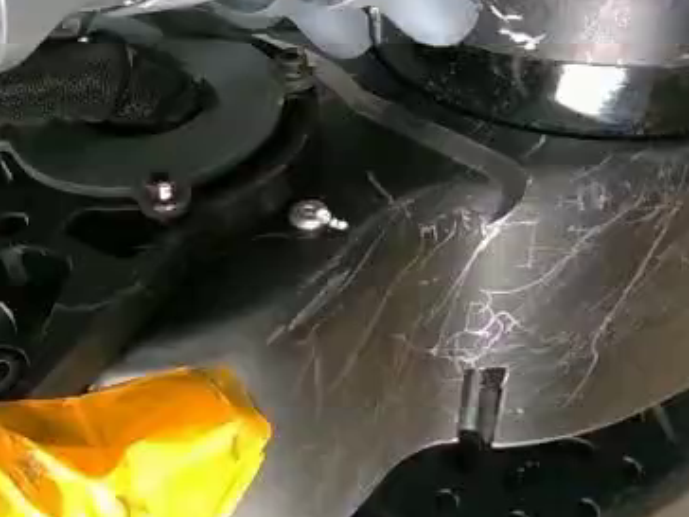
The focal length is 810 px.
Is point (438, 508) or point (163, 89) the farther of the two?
point (438, 508)

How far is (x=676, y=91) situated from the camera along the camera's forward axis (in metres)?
0.147

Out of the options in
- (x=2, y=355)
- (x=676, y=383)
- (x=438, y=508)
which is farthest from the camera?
(x=438, y=508)

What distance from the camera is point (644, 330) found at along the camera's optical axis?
0.577 feet

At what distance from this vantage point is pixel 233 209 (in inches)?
5.27

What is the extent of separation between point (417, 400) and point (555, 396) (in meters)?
0.032

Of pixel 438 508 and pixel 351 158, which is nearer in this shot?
pixel 351 158

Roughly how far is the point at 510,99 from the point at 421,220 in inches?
1.18

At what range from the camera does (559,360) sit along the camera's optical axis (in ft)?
0.574

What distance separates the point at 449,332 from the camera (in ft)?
0.542

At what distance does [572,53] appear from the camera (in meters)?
0.140

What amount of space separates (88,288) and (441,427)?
9.7 cm

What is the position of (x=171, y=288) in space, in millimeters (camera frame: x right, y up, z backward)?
(-28, -5, -127)

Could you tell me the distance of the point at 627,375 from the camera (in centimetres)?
18.5

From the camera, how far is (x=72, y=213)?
0.130 metres

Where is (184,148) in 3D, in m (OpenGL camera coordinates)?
(-0.028, 0.019, -0.138)

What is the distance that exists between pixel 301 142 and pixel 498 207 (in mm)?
37

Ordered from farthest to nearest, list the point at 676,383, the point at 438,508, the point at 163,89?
the point at 438,508 → the point at 676,383 → the point at 163,89

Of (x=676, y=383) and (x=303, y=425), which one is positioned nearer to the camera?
(x=303, y=425)

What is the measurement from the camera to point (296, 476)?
0.501 ft

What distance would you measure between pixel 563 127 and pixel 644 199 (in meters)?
0.019

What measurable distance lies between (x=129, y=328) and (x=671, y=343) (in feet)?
0.397

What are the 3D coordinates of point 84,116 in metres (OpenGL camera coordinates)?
(-0.046, 0.025, -0.139)
